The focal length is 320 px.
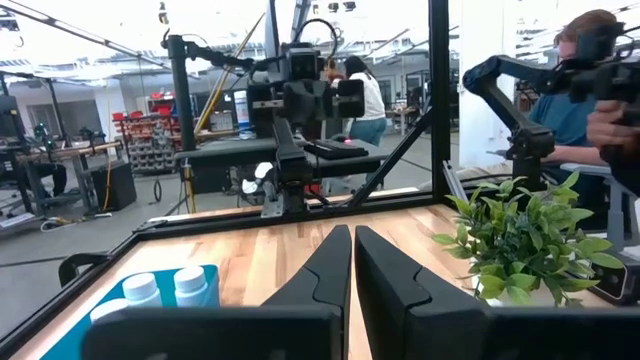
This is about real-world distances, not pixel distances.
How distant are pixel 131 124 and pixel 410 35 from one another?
3.631 meters

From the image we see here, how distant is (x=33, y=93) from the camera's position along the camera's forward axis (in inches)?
145.29

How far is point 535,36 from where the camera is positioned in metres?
3.428

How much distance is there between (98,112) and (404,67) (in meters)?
3.845

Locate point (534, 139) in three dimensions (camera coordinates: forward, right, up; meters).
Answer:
(0.700, 0.461, 0.096)

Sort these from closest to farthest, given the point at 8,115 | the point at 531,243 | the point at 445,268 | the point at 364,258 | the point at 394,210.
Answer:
the point at 364,258, the point at 531,243, the point at 445,268, the point at 394,210, the point at 8,115

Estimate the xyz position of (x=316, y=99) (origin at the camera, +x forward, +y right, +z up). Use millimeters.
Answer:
(487, -10, 126)

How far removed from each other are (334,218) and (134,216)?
316.8 cm

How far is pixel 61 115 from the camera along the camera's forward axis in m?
3.891

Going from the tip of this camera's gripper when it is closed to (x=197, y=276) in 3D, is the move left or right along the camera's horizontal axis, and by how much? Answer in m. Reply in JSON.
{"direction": "left", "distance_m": 0.169}

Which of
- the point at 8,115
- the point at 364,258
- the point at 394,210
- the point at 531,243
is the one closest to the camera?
the point at 364,258

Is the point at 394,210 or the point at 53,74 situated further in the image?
the point at 53,74

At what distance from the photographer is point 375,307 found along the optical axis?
78mm

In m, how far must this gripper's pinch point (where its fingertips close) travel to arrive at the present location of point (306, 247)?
0.547

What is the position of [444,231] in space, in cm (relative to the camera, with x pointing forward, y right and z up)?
(65.5, 24.6, -9.7)

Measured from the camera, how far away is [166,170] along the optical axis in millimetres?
4210

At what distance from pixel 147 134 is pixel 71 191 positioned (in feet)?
3.432

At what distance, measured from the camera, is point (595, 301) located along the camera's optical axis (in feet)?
1.339

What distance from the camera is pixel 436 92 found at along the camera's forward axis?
0.769 m

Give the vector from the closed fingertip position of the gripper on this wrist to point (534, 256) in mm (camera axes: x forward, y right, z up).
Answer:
(227, 212, -58)

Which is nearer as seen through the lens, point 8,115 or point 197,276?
point 197,276

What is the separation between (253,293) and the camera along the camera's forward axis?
50.5 centimetres

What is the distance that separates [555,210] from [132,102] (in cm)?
467.5

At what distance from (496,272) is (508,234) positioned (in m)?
0.050

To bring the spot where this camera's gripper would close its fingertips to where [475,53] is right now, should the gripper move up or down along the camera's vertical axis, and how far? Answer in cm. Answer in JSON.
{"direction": "up", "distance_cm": 132.4}

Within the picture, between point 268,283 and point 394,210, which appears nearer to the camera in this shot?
point 268,283

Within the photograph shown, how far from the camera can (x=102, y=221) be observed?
3.211 meters
